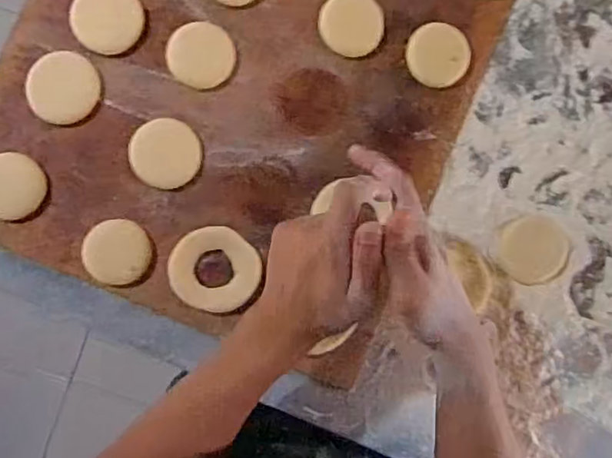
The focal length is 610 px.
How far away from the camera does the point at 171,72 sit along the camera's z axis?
58.1 cm

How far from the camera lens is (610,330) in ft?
1.942

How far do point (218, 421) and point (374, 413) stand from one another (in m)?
0.174

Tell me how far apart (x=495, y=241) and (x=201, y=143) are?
0.300 metres

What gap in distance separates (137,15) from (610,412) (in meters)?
0.595

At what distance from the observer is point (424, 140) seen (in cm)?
59.6

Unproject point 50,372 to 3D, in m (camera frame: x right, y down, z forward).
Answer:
(-0.655, 0.367, 1.553)

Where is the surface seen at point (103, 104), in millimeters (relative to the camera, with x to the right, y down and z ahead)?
(-193, -118, 578)

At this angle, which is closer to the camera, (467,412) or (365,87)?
(467,412)

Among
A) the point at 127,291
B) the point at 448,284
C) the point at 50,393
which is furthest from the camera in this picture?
the point at 50,393

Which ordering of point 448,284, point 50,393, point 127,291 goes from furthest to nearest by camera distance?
point 50,393 > point 127,291 > point 448,284

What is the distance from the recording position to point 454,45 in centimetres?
59.5

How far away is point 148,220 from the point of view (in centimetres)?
57.3

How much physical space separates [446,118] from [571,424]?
31.8 centimetres

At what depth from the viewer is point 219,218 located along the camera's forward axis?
579 mm

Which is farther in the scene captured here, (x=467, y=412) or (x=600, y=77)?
(x=600, y=77)

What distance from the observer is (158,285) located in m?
0.570

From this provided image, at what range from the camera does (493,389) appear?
0.438 m

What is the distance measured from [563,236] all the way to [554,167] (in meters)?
0.069

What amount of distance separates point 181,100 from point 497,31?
12.63 inches

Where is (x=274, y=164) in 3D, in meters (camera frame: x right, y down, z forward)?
(-0.030, -0.062, 0.583)

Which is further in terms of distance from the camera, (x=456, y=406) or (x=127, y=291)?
(x=127, y=291)

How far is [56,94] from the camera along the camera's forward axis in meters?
0.570
